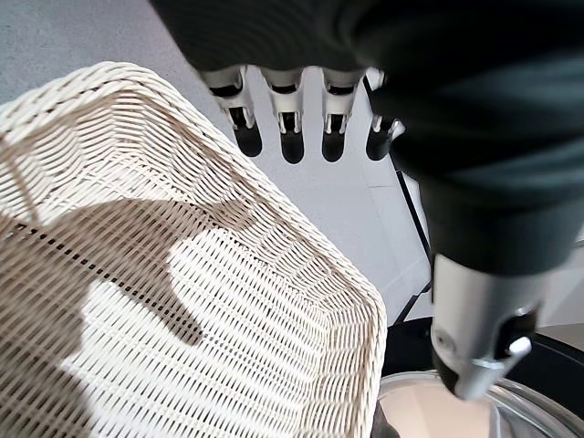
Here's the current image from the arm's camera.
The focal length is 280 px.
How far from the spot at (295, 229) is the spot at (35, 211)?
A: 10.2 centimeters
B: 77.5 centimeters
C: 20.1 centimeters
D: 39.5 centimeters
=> C
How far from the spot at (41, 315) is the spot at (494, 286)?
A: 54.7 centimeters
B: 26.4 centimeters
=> B
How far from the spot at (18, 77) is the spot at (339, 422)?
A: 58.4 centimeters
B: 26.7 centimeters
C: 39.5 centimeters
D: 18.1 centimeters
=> C
